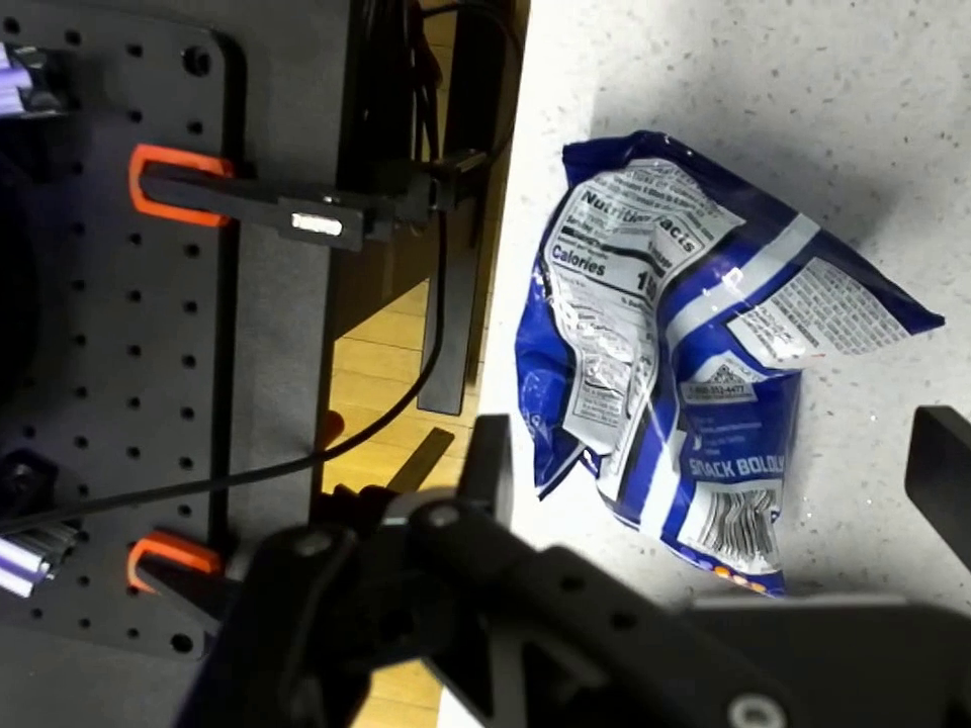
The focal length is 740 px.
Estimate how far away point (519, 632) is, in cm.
9.1
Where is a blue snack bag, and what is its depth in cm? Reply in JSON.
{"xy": [698, 291], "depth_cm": 23.0}
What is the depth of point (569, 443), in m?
0.26
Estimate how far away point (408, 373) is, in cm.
125.6
